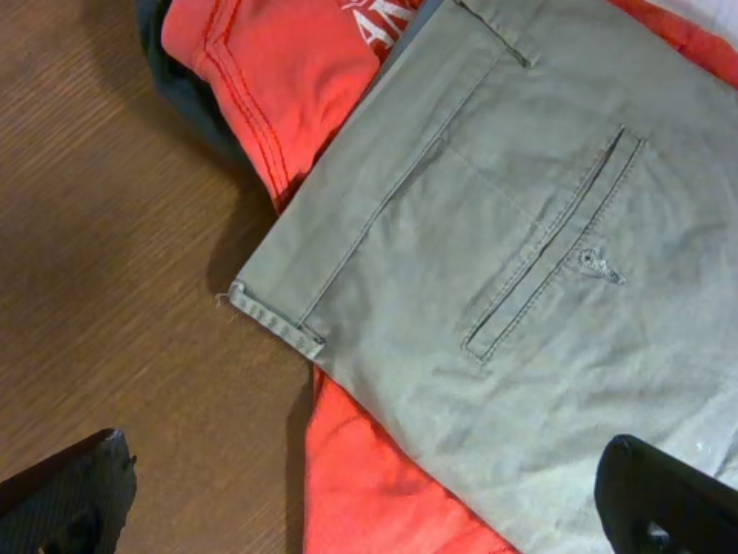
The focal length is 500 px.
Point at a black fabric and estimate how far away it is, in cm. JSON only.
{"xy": [186, 91], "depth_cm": 21.3}
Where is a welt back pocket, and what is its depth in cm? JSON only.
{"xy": [520, 290], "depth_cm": 23.7}
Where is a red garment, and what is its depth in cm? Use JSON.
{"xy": [279, 53], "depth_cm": 21.2}
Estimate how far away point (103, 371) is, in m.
0.241
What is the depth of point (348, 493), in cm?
24.0
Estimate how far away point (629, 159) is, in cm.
24.4
